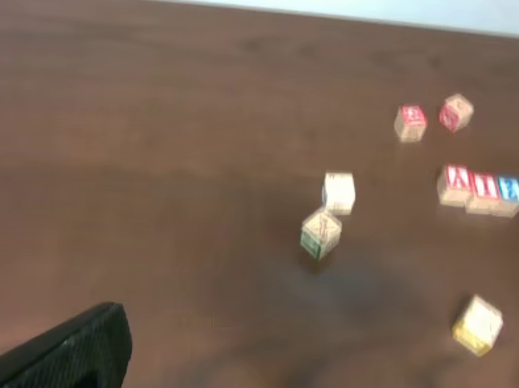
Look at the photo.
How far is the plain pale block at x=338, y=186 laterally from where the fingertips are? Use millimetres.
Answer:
right: 17
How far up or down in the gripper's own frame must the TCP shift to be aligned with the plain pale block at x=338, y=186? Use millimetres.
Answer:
down: 141
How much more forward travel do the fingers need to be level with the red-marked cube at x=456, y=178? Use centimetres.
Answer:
36.8
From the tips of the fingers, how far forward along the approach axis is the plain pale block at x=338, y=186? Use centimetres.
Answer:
33.5
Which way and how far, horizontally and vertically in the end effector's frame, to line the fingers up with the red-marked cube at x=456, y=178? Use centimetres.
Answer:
right: 15.2, down: 14.8
